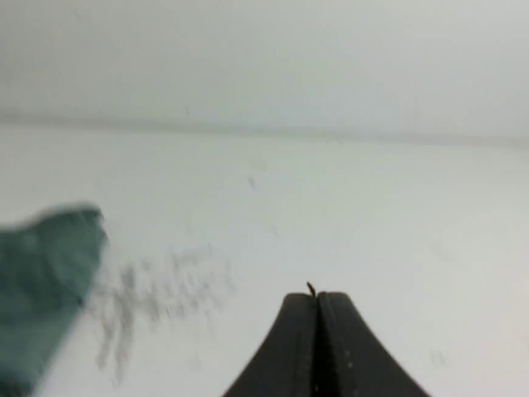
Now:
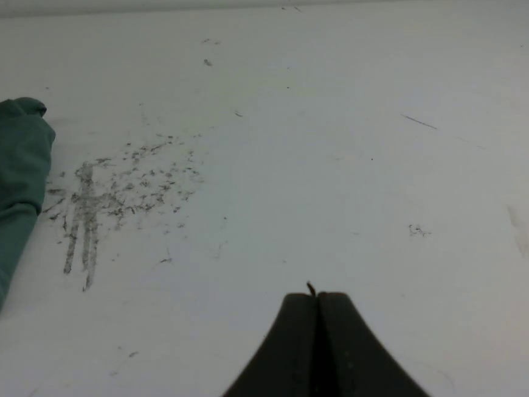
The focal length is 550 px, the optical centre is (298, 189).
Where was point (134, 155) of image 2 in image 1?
[175, 262]
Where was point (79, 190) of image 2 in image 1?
[121, 290]
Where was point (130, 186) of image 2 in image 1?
[168, 289]
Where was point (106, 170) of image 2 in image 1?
[148, 273]
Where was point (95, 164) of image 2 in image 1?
[138, 267]
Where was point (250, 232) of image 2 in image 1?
hidden
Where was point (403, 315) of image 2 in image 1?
out of view
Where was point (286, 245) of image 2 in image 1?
out of view
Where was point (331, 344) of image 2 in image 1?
on the gripper
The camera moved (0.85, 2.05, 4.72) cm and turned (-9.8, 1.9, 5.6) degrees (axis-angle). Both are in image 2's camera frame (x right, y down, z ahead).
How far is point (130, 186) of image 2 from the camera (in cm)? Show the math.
Match in image 1: (168, 289)
Lens distortion: small
Corrected for the turn = (168, 289) rotated by (9.8, -1.9, -5.6) degrees = (157, 207)
Parallax in x = 157 - 130 = 27 px
Pixels from centre = 157 - 298 = -141 px
Depth = (focal length * move right - pixels from centre * move ahead) / parallax = (550 * 0.85 - (-141) * 4.72) / 27 = (467.5 - (-665.52)) / 27 = 1133.02 / 27 = 42.0 cm
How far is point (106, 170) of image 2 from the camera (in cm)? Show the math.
Match in image 1: (148, 273)
Lens distortion: small
Corrected for the turn = (148, 273) rotated by (9.8, -1.9, -5.6) degrees = (135, 194)
Parallax in x = 135 - 106 = 29 px
Pixels from centre = 135 - 298 = -163 px
Depth = (focal length * move right - pixels from centre * move ahead) / parallax = (550 * 0.85 - (-163) * 4.72) / 29 = (467.5 - (-769.36)) / 29 = 1236.86 / 29 = 42.7 cm
